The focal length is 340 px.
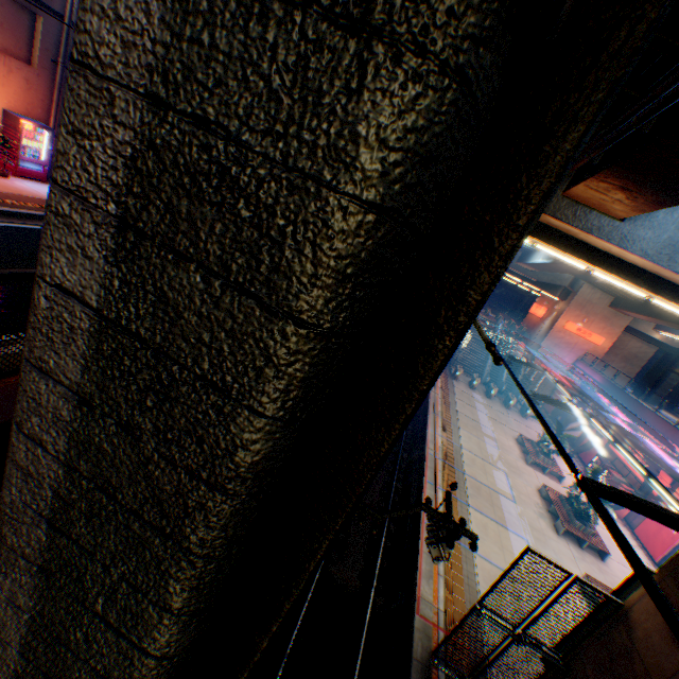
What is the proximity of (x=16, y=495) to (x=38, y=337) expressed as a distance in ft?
3.11

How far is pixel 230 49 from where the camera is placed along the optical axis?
3.26ft

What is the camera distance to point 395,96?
35.7 inches

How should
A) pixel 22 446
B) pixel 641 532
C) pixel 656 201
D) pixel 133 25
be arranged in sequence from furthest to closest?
1. pixel 641 532
2. pixel 656 201
3. pixel 22 446
4. pixel 133 25

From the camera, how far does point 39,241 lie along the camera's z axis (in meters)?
9.43

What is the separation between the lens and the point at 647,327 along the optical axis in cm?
3875

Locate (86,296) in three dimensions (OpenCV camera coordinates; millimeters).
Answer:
(-1003, -170, 1346)

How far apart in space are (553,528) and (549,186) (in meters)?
23.6

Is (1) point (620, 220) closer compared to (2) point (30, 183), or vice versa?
(1) point (620, 220)

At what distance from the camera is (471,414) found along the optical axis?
29.5 m

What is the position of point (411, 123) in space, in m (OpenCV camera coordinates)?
(0.20, -0.59, 0.93)

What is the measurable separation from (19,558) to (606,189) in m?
13.6

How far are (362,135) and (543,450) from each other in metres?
30.3

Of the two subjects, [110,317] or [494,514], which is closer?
[110,317]

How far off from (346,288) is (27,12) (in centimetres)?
1861

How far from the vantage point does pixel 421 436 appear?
76.7 ft

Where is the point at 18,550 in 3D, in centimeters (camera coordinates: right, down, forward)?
(-176, 116, 187)

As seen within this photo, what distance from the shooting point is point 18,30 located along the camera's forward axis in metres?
11.6

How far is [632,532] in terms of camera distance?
2269 cm

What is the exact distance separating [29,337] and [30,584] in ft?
4.87

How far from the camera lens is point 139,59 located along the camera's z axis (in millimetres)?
1077

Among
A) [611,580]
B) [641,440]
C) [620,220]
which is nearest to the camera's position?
[620,220]
